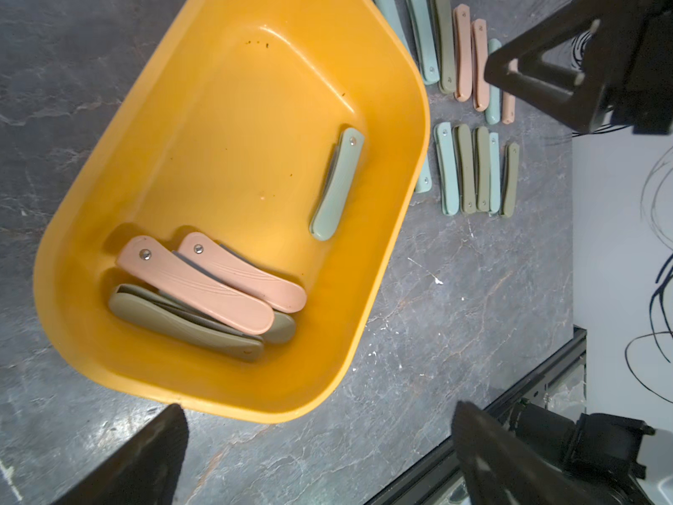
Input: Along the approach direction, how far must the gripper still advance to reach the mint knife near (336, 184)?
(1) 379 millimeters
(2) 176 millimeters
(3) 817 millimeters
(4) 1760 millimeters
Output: 2
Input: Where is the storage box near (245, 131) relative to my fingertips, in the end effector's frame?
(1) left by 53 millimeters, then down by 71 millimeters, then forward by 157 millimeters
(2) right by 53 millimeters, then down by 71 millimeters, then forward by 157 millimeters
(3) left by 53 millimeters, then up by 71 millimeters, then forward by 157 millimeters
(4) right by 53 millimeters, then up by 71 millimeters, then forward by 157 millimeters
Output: 3
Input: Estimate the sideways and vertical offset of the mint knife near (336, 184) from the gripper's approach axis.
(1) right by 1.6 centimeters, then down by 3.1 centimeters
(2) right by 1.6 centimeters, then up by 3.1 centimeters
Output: 2
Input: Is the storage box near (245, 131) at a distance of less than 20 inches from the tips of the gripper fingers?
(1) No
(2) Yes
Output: 2
